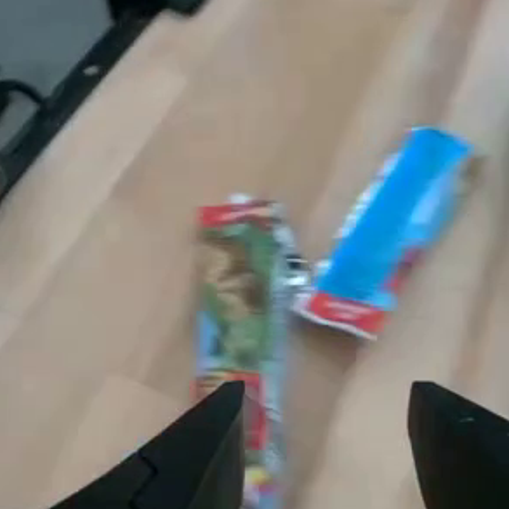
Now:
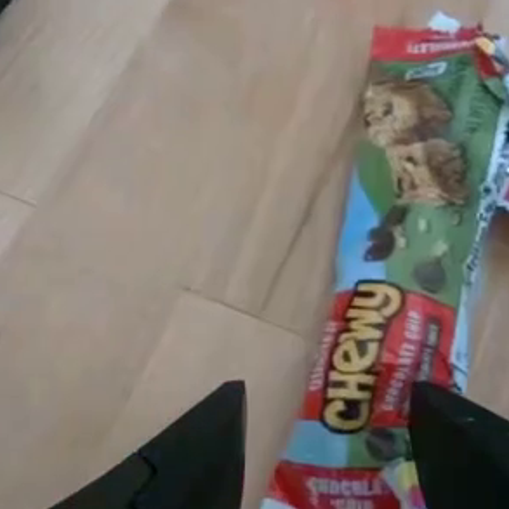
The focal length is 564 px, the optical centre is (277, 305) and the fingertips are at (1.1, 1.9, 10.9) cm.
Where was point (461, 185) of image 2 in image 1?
[260, 300]
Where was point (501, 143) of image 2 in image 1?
[282, 268]
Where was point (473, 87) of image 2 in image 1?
[262, 238]
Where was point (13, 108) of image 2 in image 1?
[9, 257]
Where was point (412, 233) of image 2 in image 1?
[234, 335]
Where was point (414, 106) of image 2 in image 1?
[230, 255]
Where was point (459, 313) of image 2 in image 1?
[265, 381]
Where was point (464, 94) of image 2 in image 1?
[256, 243]
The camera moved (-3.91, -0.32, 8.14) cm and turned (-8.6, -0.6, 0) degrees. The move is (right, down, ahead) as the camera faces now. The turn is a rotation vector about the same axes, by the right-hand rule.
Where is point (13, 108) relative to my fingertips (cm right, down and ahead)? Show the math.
Same point in image 1: (9, 257)
Lens distortion: small
Corrected for the turn = (9, 257) rotated by (8.6, 0.6, 0) degrees = (10, 170)
Disparity in y = 170 − 108 = 62 px
Pixels from centre = 170 − 305 = -135 px
Depth = (focal length × move down − pixels from centre × move ahead) ÷ disparity = (564 × (-0.32) − (-135) × 8.14) ÷ 62 = (-180.48 − (-1098.9)) ÷ 62 = 918.42 ÷ 62 = 14.8 cm
Right of the camera = (x − centre x) × depth ÷ focal length = (13 − 277) × 14.8 ÷ 564 = -6.9 cm
Down from the camera = (y − centre y) × depth ÷ focal length = (108 − 305) × 14.8 ÷ 564 = -5.2 cm
Offset = (right, down, depth) − fingertips = (-6.9, -5.2, 14.8) − (1.1, 1.9, 10.9) = (-8.0, -7.1, 3.9) cm
Between the fingers? no
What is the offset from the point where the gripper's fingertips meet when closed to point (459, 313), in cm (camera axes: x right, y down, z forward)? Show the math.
Same point in image 1: (265, 381)
Lens distortion: small
Corrected for the turn = (265, 381) rotated by (8.6, 0.6, 0) degrees = (271, 296)
Disparity in x = 271 − 459 = -188 px
Pixels from centre = 271 − 277 = -6 px
Depth = (focal length × move right − pixels from centre × move ahead) ÷ disparity = (564 × (-3.91) − (-6) × 8.14) ÷ (-188) = (-2205.24 − (-48.84)) ÷ (-188) = -2156.4 ÷ (-188) = 11.5 cm
Right of the camera = (x − centre x) × depth ÷ focal length = (459 − 277) × 11.5 ÷ 564 = 3.7 cm
Down from the camera = (y − centre y) × depth ÷ focal length = (313 − 305) × 11.5 ÷ 564 = 0.2 cm
Offset = (right, down, depth) − fingertips = (3.7, 0.2, 11.5) − (1.1, 1.9, 10.9) = (2.6, -1.7, 0.6) cm
Between the fingers? maybe
